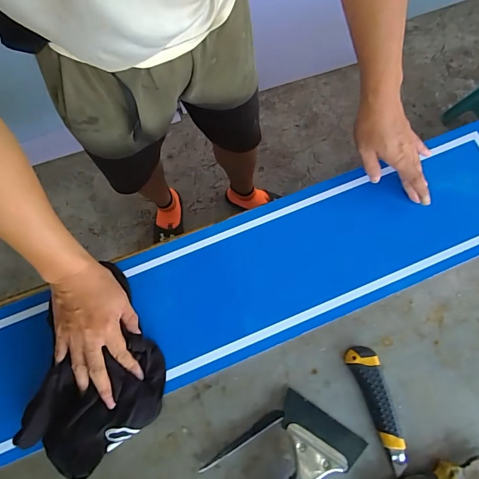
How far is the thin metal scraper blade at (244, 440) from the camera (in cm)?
49.2
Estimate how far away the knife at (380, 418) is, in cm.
49.8
